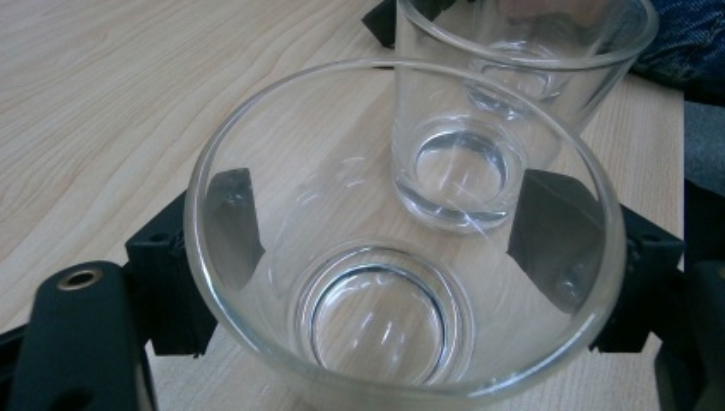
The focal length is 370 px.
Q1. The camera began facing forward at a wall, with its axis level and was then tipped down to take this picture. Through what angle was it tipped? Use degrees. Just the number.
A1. 53

